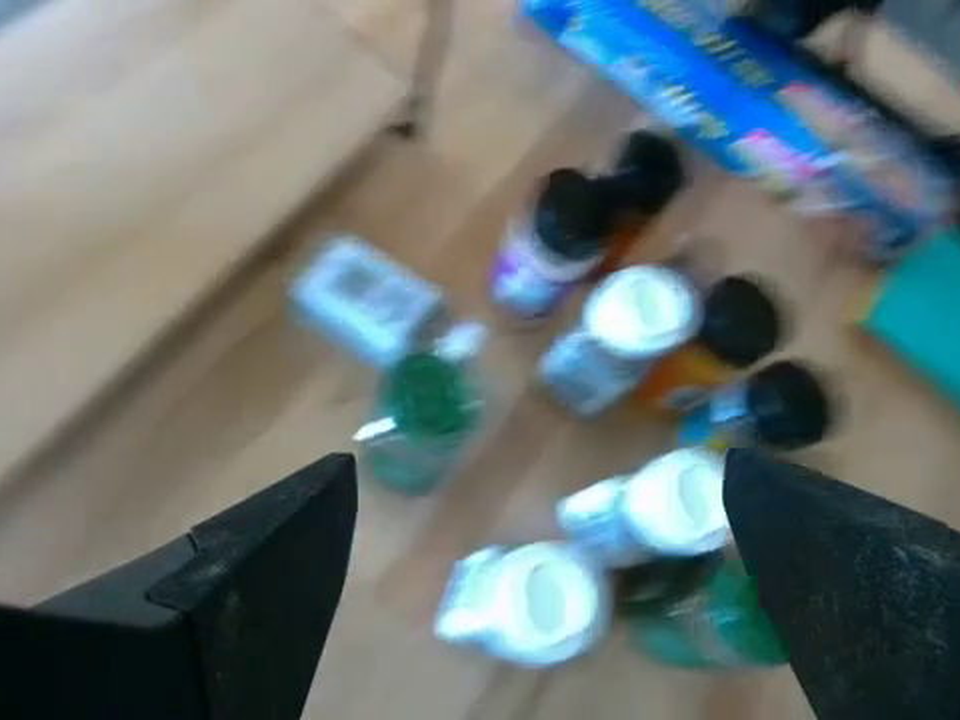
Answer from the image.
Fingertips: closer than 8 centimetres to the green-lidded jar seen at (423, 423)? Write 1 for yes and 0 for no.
0
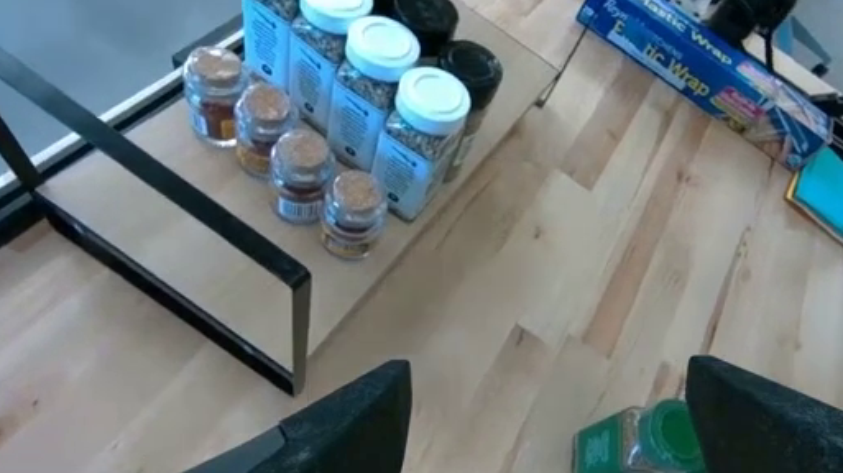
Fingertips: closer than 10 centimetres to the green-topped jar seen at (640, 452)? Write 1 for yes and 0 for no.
0
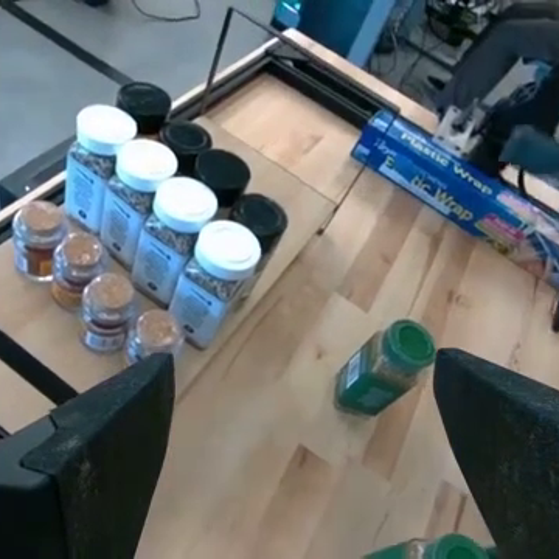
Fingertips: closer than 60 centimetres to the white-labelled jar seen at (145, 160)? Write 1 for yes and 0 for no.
1
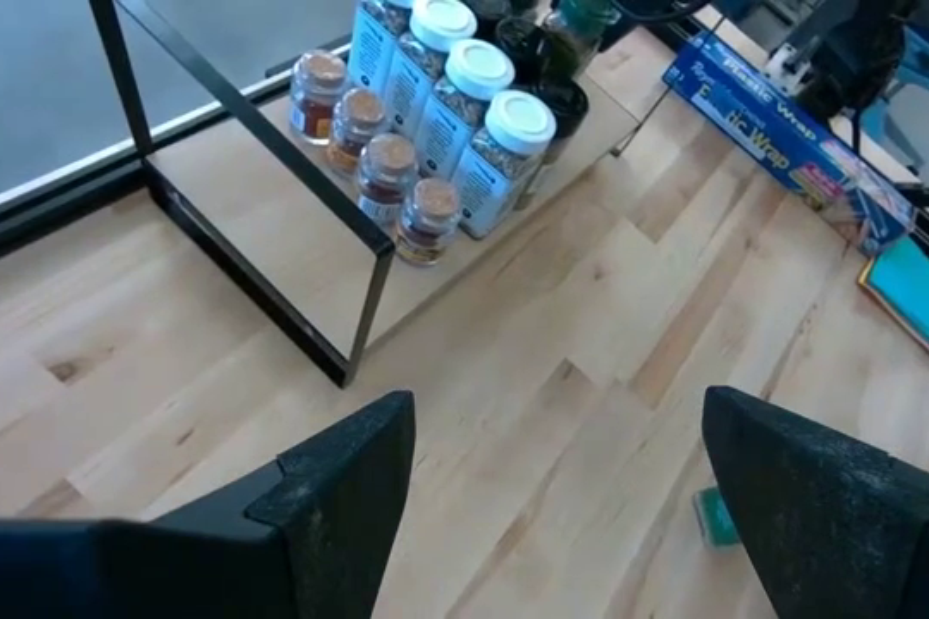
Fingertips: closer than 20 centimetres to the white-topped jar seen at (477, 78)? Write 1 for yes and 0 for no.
0
